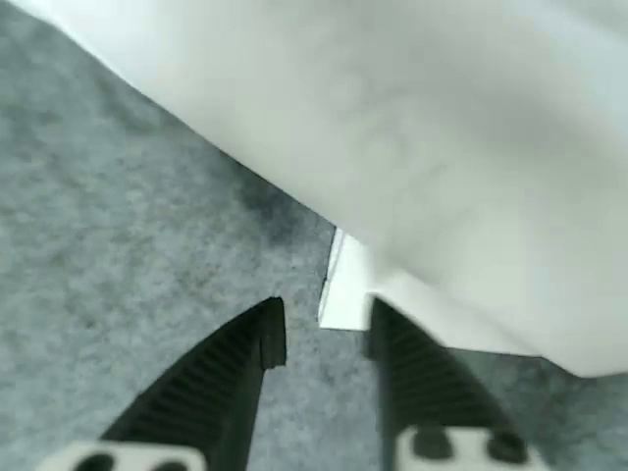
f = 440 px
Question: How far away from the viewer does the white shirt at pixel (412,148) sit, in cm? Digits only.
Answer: 12.2

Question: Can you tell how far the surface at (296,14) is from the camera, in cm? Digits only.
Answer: 10.8

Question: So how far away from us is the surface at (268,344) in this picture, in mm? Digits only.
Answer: 117

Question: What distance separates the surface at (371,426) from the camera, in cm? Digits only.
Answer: 17.4

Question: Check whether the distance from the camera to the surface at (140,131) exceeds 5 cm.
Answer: Yes

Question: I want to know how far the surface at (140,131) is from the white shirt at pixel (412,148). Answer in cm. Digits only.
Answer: 7.5

